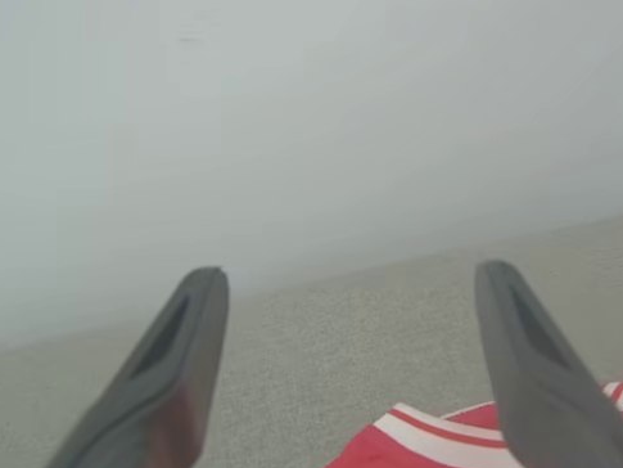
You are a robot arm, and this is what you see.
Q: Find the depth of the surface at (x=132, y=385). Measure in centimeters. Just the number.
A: 8.3
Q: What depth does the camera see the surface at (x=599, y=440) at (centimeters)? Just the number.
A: 6.5
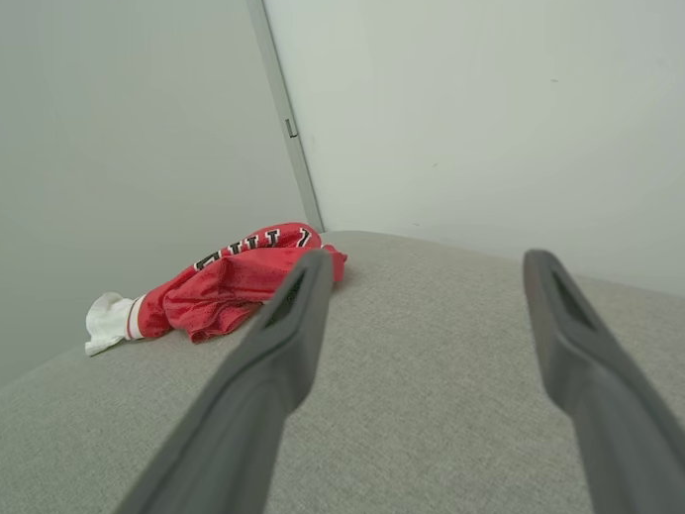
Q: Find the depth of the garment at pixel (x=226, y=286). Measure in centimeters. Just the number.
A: 46.5
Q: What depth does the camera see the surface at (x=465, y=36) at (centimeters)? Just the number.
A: 60.5
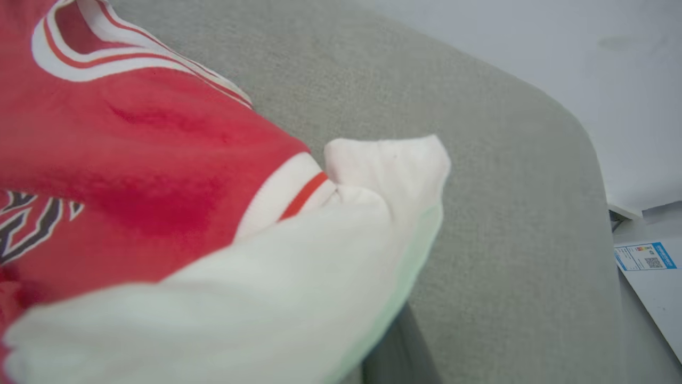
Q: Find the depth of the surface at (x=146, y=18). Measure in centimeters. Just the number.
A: 18.3
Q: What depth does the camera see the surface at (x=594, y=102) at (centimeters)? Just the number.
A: 47.2
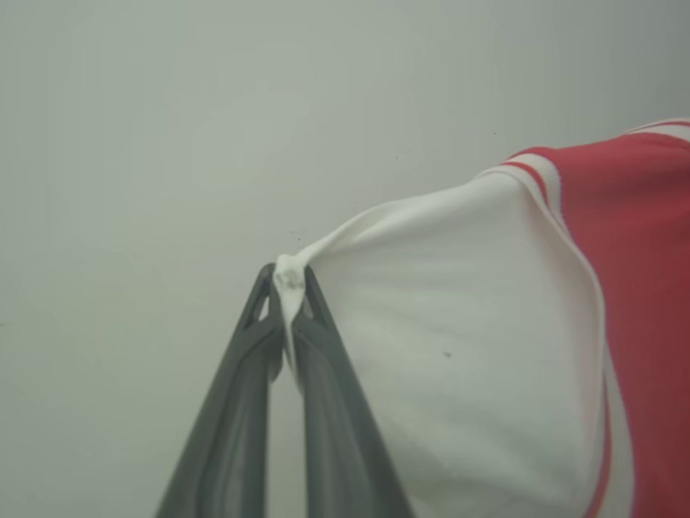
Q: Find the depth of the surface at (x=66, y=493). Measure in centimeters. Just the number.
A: 41.4
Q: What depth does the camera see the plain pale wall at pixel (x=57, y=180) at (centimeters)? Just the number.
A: 43.1
